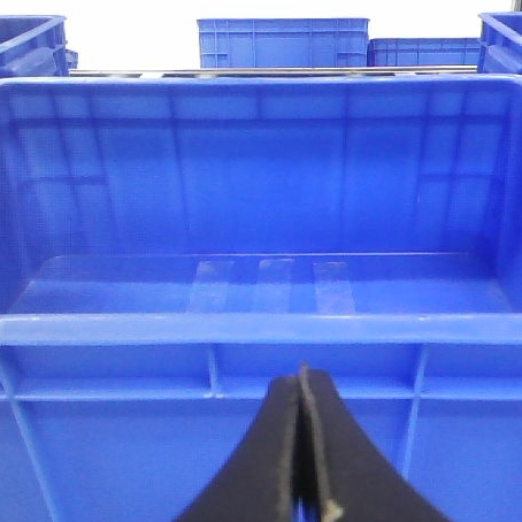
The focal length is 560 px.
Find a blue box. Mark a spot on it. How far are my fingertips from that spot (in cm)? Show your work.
Where the fingertips would meet: pixel (304, 418), depth: about 11.7 cm
Blue box: pixel (230, 43), depth: about 139.4 cm
Forward = object depth - fingertip depth = 139.4 - 11.7 = 127.7 cm
Right of the fingertips: about -14.8 cm
Down from the fingertips: about -57.0 cm
Distance = sqrt(forward^2 + right^2 + down^2) = sqrt(127.7^2 + (-14.8)^2 + (-57.0)^2) = 140.6 cm
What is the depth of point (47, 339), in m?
0.175
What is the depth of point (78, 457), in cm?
21.4
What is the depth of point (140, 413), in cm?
20.1
